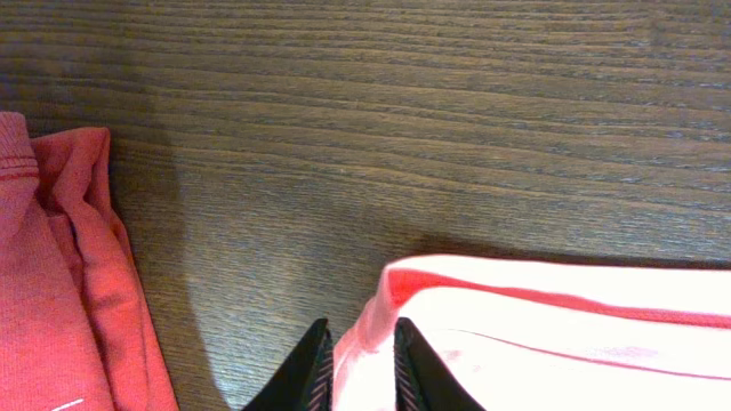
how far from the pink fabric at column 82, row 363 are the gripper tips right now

10.2 cm.

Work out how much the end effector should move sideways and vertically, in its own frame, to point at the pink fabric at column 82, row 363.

Left 9.6 cm, down 3.1 cm.

